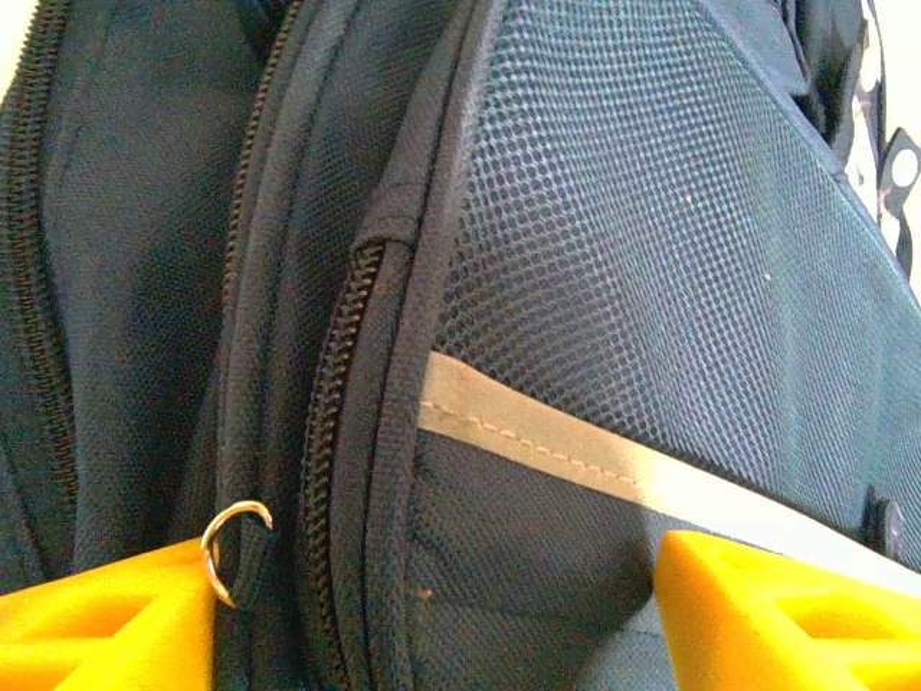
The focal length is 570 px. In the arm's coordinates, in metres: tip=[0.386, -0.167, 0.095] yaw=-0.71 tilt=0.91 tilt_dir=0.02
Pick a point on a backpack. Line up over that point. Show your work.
Backpack: at (544, 295)
Spot straight below the gripper: (466, 556)
Offset right in the image ~ 0.000 m
Offset up in the image ~ 0.041 m
Image right, in the arm's axes = (cos(yaw), sin(yaw)) = (cos(-0.71), sin(-0.71)) = (0.758, -0.652)
Image up, in the arm's axes = (-sin(yaw), cos(yaw)) = (0.652, 0.758)
Move = offset right * image right + offset up * image up = 0.000 * (0.758, -0.652) + 0.041 * (0.652, 0.758) = (0.027, 0.031) m
New position = tip + move = (0.386, -0.167) + (0.027, 0.031) = (0.413, -0.136) m
Distance to move = sqrt(0.027**2 + 0.031**2) = 0.041 m
Lined up before the move (within 0.02 m)? 0.041 >= 0.02, so no
